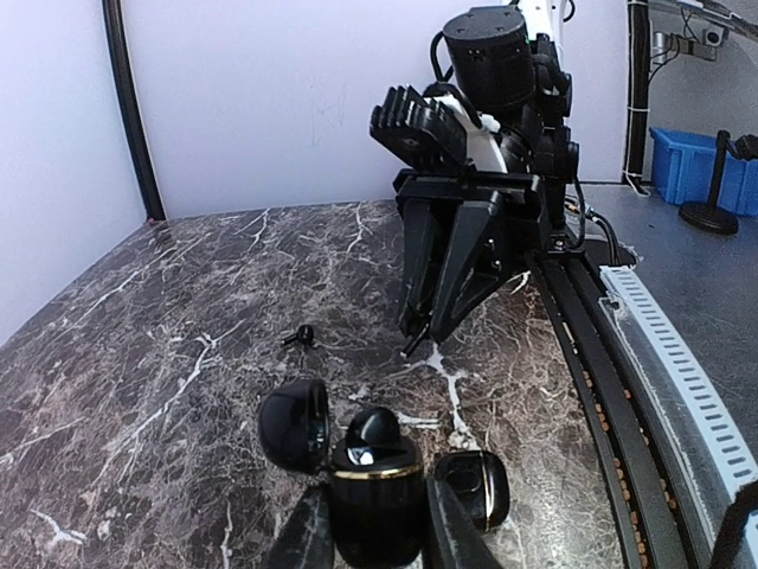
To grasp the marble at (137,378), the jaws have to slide left.
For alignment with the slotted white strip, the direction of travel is right.
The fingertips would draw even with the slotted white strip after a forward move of 11.3cm.
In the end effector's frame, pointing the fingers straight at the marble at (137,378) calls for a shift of 22.8cm left and 13.4cm down.
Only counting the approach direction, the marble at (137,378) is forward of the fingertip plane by 21.4cm.
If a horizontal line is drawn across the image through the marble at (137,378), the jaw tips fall below it.
